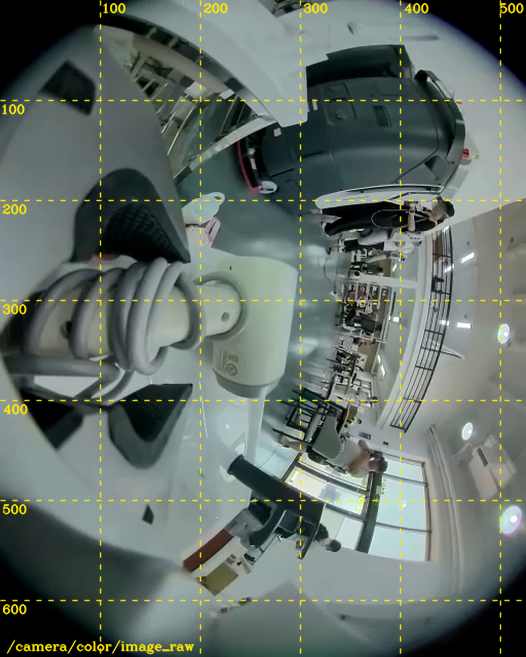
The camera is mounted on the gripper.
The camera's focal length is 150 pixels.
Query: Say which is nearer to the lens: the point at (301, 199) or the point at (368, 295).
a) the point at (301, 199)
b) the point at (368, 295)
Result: a)
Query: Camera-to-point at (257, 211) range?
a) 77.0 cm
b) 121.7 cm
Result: a)
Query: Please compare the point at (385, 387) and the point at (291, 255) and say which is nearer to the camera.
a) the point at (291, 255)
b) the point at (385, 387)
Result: a)
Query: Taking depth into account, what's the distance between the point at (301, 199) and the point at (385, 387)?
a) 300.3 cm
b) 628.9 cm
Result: b)
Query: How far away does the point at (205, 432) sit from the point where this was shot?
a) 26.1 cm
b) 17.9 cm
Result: b)
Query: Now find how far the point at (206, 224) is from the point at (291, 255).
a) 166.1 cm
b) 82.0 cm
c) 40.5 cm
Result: b)
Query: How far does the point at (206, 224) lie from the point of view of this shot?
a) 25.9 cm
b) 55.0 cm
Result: b)
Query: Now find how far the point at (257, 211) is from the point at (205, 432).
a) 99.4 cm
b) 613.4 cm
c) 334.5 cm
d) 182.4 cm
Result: a)
